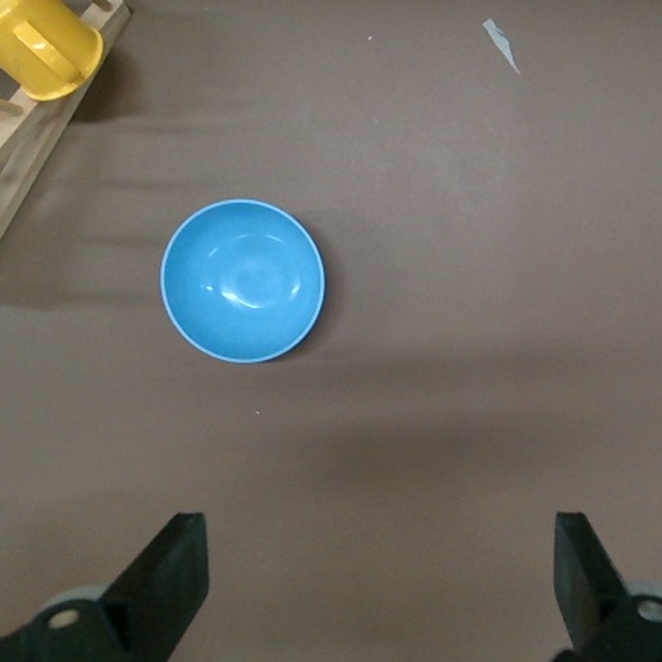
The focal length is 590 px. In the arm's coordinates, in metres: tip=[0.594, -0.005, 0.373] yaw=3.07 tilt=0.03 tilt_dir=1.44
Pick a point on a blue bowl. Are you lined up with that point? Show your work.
Blue bowl: pixel (243, 266)
Going straight down, the gripper lands at: (409, 321)
Error right in the image ≈ -0.145 m
Error up in the image ≈ 0.054 m
Image right, in the arm's axes = (cos(yaw), sin(yaw)) = (cos(3.07), sin(3.07)) = (-0.997, 0.072)
Image up, in the arm's axes = (-sin(yaw), cos(yaw)) = (-0.072, -0.997)
Move = error right * image right + error up * image up = -0.145 * (-0.997, 0.072) + 0.054 * (-0.072, -0.997) = (0.141, -0.064) m
Goal = tip + move = (0.594, -0.005) + (0.141, -0.064) = (0.735, -0.069) m
Length of the move = sqrt(0.141^2 + (-0.064)^2) = 0.155 m
Lined up (within 0.02 m)? 0.155 >= 0.02, so no
